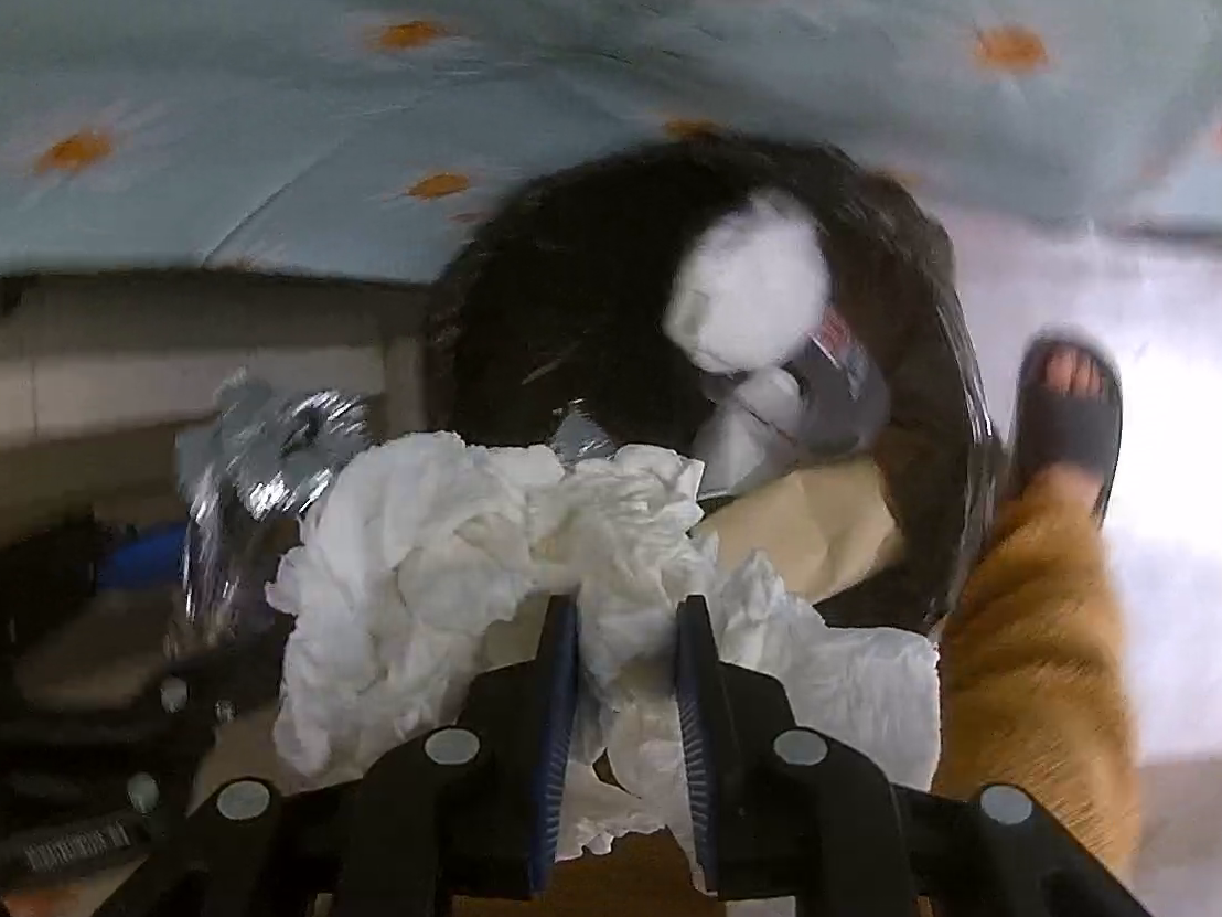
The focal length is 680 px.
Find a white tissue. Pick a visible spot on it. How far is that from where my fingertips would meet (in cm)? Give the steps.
Where the fingertips would meet: at (625, 642), depth ≈ 12.9 cm
White tissue: at (752, 289), depth ≈ 23.8 cm
Ahead = object depth - fingertip depth = 23.8 - 12.9 = 10.9 cm
Right of the fingertips ≈ 4.7 cm
Down from the fingertips ≈ -9.7 cm
Distance = √(ahead² + right² + down²) = √(10.9² + 4.7² + (-9.7)²) = 15.3 cm
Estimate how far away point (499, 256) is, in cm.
28.3
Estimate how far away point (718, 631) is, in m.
0.116
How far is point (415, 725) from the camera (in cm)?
10.4
